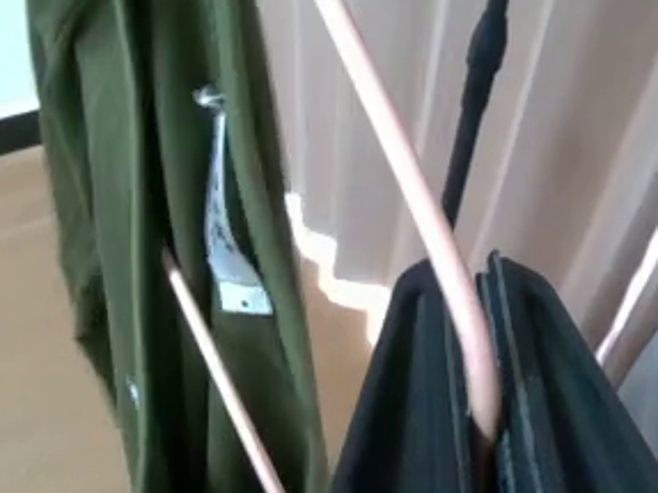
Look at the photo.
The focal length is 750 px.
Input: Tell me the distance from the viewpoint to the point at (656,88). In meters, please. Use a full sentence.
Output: From the lens, the point at (656,88) is about 0.767 meters away.
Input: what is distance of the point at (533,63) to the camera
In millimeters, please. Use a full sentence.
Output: The camera is separated from the point at (533,63) by 857 millimeters.
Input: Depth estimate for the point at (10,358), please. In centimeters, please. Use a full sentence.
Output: In this image, the depth of the point at (10,358) is roughly 142.6 centimeters.
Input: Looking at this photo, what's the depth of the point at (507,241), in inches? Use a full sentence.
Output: The distance from the camera to the point at (507,241) is 40.8 inches.
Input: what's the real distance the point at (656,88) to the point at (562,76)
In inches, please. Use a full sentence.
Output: Going straight from the point at (656,88) to the point at (562,76) covers 3.9 inches.
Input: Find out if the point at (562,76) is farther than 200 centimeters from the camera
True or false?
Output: false
